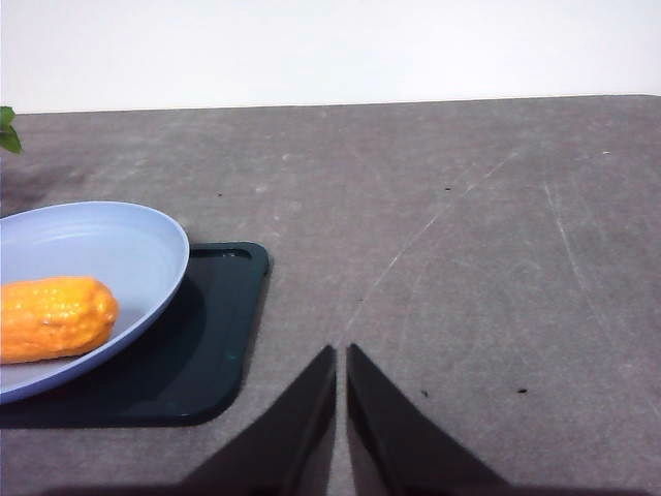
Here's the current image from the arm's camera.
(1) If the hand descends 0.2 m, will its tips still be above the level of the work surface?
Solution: no
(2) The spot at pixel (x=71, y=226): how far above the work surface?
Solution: Its height is 0.018 m.
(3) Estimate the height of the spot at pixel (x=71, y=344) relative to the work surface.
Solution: Its height is 0.027 m.
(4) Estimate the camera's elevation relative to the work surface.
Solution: It's 0.208 m up.
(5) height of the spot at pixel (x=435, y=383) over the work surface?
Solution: Its height is 0.000 m.
